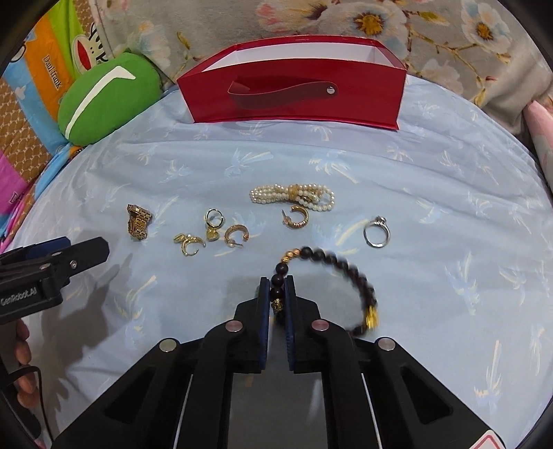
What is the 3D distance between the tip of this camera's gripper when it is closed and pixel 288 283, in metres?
0.017

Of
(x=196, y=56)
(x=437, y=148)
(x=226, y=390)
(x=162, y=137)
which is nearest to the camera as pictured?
(x=226, y=390)

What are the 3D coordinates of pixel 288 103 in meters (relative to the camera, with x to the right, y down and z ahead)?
(0.014, -0.171, 0.248)

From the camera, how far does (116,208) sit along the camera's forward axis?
19.5cm

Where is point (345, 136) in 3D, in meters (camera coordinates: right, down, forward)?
(0.083, -0.118, 0.237)

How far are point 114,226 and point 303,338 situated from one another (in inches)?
8.43

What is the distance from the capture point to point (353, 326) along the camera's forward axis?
4.30 inches

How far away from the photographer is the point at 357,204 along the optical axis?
0.165 metres

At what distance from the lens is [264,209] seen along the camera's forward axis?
16.9 centimetres

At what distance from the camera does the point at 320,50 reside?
33.5 cm

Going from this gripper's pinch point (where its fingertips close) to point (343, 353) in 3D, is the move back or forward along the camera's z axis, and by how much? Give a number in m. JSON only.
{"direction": "back", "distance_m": 0.067}

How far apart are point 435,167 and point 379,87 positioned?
0.120m

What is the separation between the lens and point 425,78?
0.337 meters

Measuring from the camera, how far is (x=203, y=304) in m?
0.125

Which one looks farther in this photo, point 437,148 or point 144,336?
point 437,148

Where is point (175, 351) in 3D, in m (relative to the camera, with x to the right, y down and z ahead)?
(-0.037, 0.043, 0.062)

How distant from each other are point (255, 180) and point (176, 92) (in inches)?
19.28

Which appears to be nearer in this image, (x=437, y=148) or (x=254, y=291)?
(x=254, y=291)

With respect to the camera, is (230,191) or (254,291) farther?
(230,191)

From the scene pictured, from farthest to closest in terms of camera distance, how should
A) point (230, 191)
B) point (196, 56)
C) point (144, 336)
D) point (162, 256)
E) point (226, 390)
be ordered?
point (196, 56) → point (230, 191) → point (162, 256) → point (144, 336) → point (226, 390)

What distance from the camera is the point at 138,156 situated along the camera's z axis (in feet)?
0.876

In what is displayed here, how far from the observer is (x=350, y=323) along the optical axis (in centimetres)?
11.0

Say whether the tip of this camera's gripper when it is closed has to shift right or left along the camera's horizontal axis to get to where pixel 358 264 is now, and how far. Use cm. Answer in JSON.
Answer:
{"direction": "right", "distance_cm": 5.2}

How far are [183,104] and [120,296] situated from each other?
0.421m

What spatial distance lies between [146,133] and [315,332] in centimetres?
44.5

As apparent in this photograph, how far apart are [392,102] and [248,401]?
1.086 feet

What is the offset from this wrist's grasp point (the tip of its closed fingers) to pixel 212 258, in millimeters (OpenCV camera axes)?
(-47, -18, 16)
